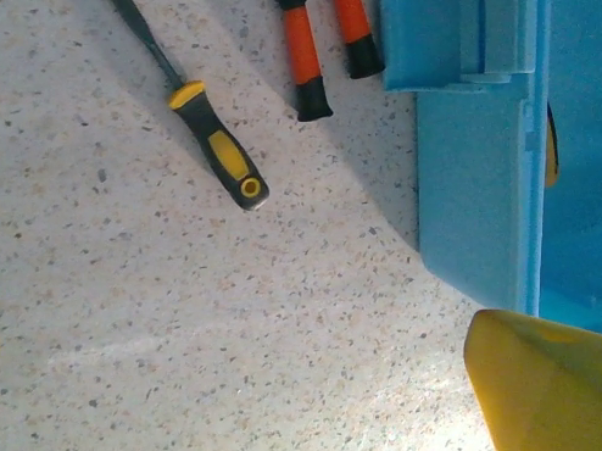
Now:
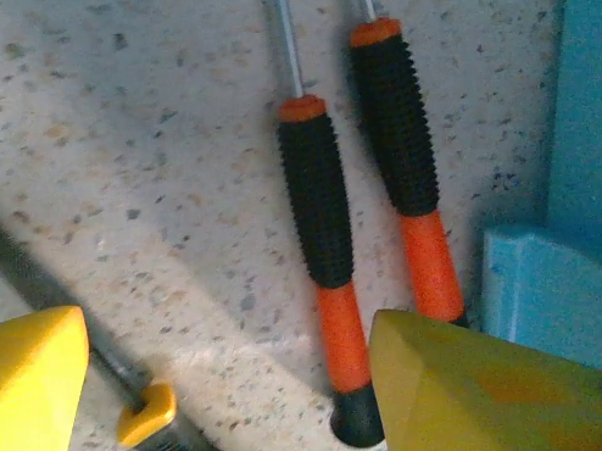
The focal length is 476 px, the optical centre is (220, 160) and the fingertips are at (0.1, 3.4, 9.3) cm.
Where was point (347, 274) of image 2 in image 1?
[302, 1]
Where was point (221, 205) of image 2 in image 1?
out of view
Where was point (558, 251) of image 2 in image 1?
out of view
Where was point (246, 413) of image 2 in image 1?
[245, 115]
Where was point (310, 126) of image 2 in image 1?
out of view
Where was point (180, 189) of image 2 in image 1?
out of view
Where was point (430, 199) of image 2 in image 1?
out of view
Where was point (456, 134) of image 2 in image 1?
out of view
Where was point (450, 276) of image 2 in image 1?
[360, 8]
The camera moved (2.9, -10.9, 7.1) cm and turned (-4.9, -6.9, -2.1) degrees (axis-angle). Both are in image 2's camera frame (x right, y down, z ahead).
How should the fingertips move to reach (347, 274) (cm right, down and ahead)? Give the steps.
Match in image 1: (302, 1)
Lens distortion: small
Corrected for the turn = (302, 1) rotated by (4.9, 6.9, 2.1) degrees = (373, -47)
Parallax in y = -47 − 274 = -321 px
Pixels from centre = -47 − 160 = -207 px
Depth = (focal length × move down − pixels from centre × move ahead) / parallax = (476 × (-10.9) − (-207) × 7.1) / (-321) = (-5188.4 − (-1469.7)) / (-321) = -3718.7 / (-321) = 11.6 cm
Right of the camera = (x − centre x) × depth / focal length = (347 − 220) × 11.6 / 476 = 3.1 cm
Down from the camera = (y − centre y) × depth / focal length = (274 − 160) × 11.6 / 476 = 2.8 cm
From the fingertips = (right, down, depth) − fingertips = (3.1, 2.8, 11.6) − (0.1, 3.4, 9.3) = (3.0, -0.6, 2.3) cm
Between the fingers? no
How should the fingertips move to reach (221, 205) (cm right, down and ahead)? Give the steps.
Match in image 1: out of view, so can't triangulate
Depth ≈ 11.6 cm
Right of the camera = (x − centre x) × depth / focal length = (221 − 220) × 11.6 / 476 = 0.0 cm
Down from the camera = (y − centre y) × depth / focal length = (205 − 160) × 11.6 / 476 = 1.1 cm
From the fingertips = (right, down, depth) − fingertips = (0.0, 1.1, 11.6) − (0.1, 3.4, 9.3) = (-0.1, -2.3, 2.3) cm
Between the fingers? no
